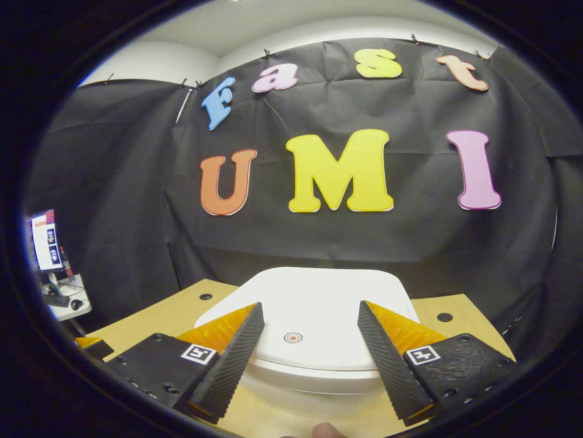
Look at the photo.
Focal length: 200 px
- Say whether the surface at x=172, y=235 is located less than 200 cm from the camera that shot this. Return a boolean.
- True
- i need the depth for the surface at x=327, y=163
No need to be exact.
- The camera is 62 cm from the surface at x=327, y=163.
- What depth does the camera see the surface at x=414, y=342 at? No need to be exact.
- I'd estimate 7 cm.
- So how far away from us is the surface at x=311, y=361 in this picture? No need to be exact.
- I'd estimate 9 cm.
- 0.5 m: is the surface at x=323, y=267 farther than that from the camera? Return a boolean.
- True
